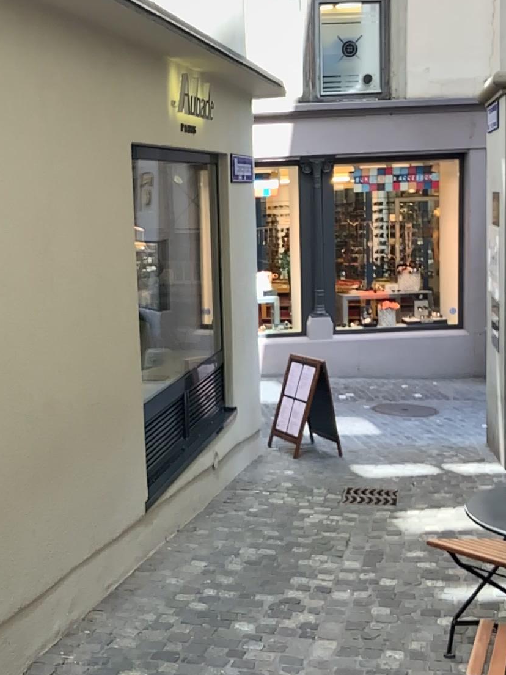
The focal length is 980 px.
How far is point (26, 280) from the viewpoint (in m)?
3.68

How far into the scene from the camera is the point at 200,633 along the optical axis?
4.15 metres

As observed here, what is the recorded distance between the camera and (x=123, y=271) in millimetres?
4727

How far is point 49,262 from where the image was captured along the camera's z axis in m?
3.89

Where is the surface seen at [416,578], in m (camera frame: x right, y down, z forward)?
(0.80, 1.18, 4.87)

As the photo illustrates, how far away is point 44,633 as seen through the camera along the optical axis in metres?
3.91

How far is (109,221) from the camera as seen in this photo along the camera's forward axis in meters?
4.59

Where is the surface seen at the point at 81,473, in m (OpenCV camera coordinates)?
(-0.76, 0.60, 4.33)

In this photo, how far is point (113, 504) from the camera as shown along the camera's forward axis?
4738 millimetres

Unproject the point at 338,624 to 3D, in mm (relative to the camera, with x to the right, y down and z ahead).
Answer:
(367, 1238, 4280)

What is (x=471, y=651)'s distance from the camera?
2.78m

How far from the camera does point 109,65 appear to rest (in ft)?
15.3
